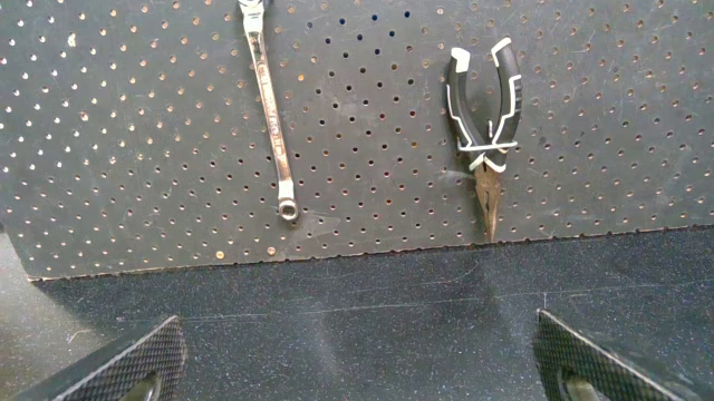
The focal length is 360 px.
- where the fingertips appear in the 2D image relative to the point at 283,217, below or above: Below.
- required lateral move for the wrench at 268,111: Left.
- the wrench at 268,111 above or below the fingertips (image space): Above.
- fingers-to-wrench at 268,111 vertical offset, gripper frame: Up 0.3 inches.
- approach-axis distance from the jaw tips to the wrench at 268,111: 8.9 inches.
